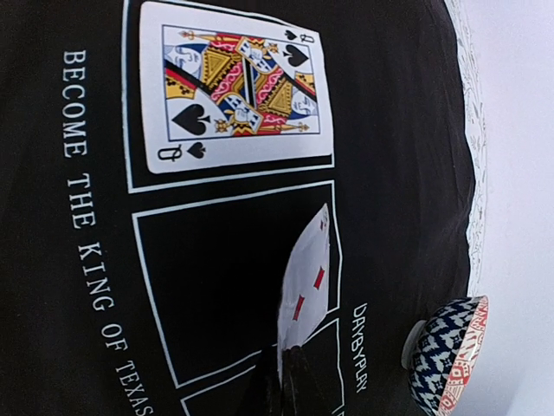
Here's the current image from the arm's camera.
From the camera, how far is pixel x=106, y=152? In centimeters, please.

7.8

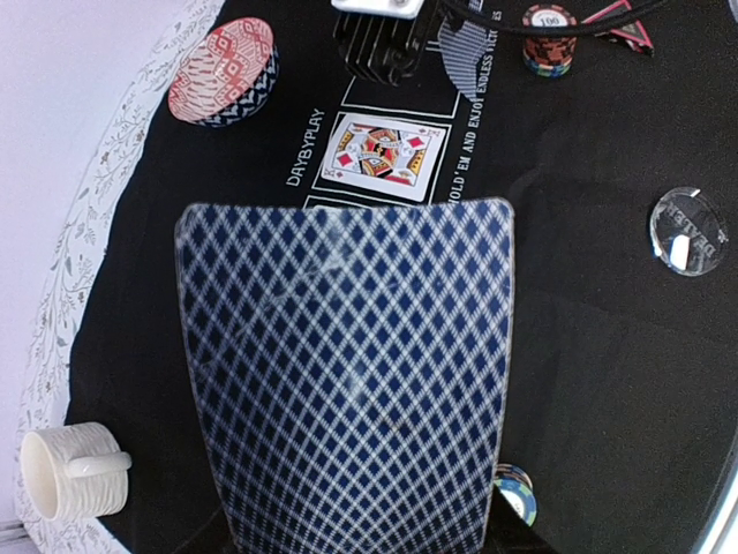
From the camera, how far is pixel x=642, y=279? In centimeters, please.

21.0

